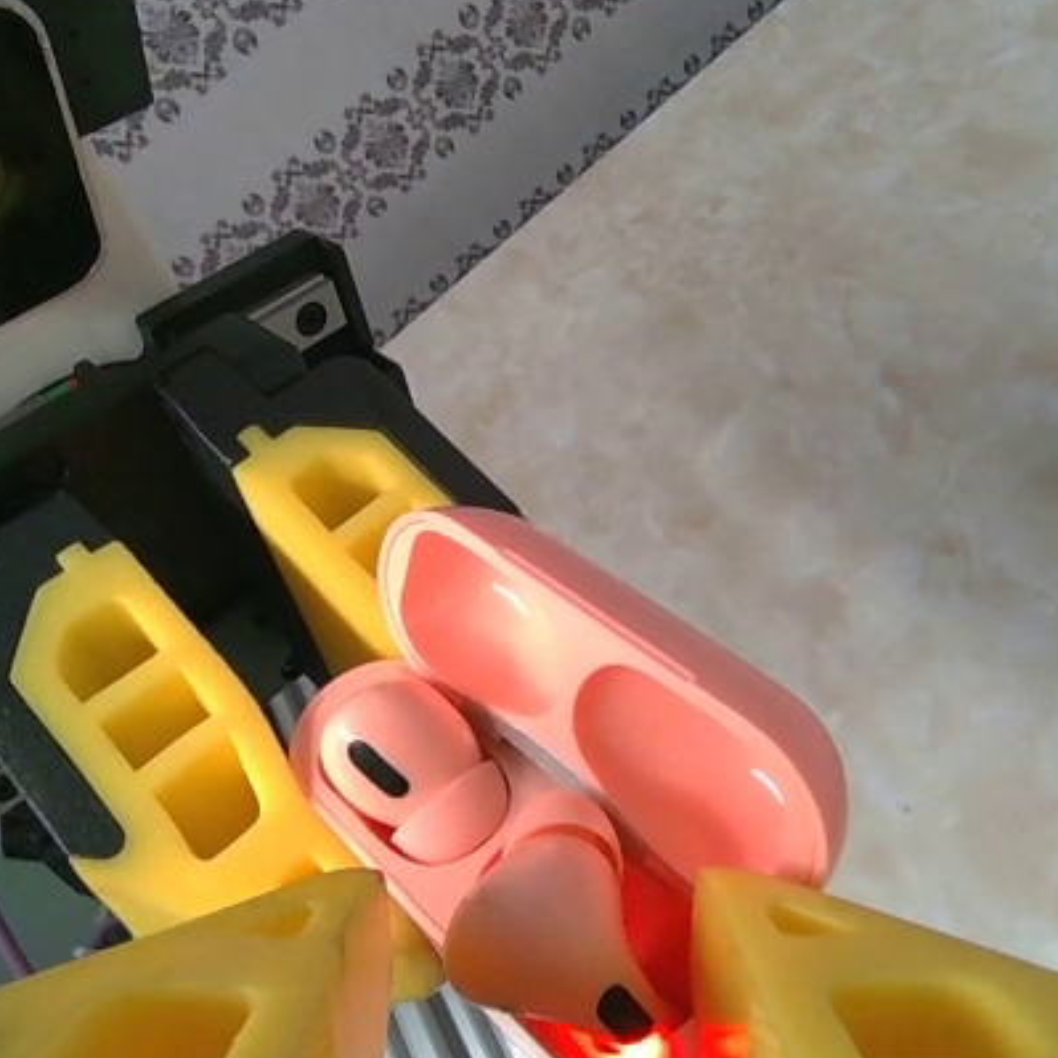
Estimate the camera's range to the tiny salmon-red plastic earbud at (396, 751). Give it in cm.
10.7 cm
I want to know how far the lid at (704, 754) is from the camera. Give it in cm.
9.6 cm
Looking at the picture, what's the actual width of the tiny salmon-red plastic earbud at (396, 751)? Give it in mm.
14 mm
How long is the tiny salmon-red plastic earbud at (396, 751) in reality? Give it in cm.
2.0 cm
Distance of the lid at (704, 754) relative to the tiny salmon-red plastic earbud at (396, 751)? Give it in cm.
3.2 cm
